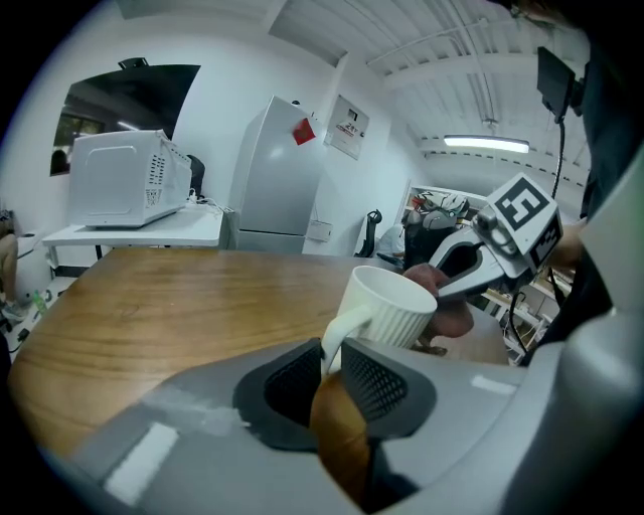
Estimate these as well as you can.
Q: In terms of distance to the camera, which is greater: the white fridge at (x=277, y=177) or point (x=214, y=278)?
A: the white fridge at (x=277, y=177)
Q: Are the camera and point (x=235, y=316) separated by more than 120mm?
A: yes
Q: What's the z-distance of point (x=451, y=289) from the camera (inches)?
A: approx. 6.2in
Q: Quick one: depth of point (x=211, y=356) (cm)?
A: approx. 11.1cm
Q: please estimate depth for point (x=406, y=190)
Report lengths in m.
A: approx. 2.405m
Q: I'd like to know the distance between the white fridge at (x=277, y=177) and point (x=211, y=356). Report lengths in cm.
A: approx. 98.4cm
